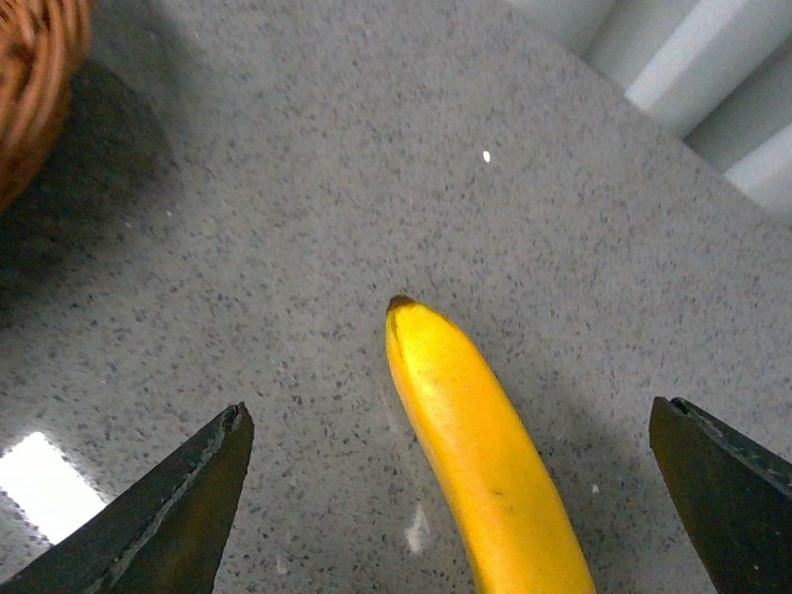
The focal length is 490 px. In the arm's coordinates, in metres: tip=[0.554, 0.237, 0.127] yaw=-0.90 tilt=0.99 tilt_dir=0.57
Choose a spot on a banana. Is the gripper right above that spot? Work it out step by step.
Banana: at (477, 447)
Going straight down, the gripper lands at: (376, 471)
Error right in the image ~ 0.027 m
Error up in the image ~ 0.004 m
Image right, in the arm's axes = (cos(yaw), sin(yaw)) = (cos(-0.90), sin(-0.90)) = (0.622, -0.783)
Image up, in the arm's axes = (-sin(yaw), cos(yaw)) = (0.783, 0.622)
Move = error right * image right + error up * image up = 0.027 * (0.622, -0.783) + 0.004 * (0.783, 0.622) = (0.020, -0.019) m
Target = tip + move = (0.554, 0.237) + (0.020, -0.019) = (0.574, 0.218) m
Length of the move = sqrt(0.020**2 + (-0.019)**2) = 0.028 m
Lined up (within 0.02 m)? 0.028 >= 0.02, so no
